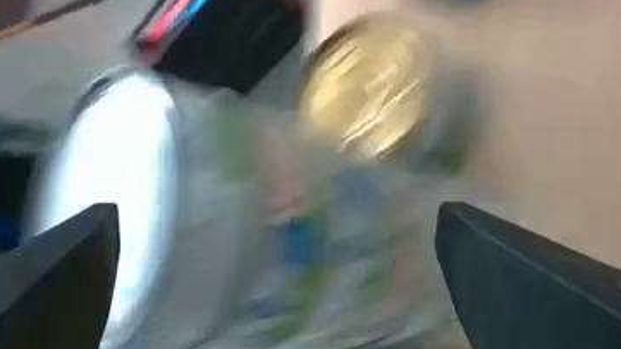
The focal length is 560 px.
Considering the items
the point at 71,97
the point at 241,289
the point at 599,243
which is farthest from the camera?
the point at 71,97

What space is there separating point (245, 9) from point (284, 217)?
155.2cm

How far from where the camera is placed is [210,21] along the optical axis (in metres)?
1.612

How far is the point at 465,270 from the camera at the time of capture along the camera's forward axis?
0.101 meters

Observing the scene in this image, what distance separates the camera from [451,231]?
106 mm

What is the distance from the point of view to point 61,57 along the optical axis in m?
3.050

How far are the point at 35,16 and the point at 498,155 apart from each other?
367.8cm

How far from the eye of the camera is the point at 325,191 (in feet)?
0.640

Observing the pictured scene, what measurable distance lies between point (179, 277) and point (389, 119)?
0.164 metres

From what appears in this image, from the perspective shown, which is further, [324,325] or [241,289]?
[324,325]

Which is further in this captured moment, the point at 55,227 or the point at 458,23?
the point at 458,23

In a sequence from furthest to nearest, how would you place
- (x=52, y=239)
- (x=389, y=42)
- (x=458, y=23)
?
(x=458, y=23) → (x=389, y=42) → (x=52, y=239)

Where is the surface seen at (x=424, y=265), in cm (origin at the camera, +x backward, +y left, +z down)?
(-21.8, -4.1, 3.3)

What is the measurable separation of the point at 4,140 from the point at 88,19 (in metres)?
0.798

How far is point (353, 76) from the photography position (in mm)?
310

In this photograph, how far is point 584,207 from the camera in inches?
16.86

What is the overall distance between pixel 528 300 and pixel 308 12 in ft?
5.749

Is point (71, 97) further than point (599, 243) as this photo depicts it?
Yes

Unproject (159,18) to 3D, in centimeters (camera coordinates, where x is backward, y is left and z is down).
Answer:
(-168.9, 47.9, -49.5)

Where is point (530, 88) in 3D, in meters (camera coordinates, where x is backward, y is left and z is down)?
(-0.465, -0.172, -0.069)

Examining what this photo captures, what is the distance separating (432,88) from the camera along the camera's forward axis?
0.285 m

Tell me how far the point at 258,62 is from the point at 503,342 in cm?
180.4

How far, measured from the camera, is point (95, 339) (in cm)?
9.1
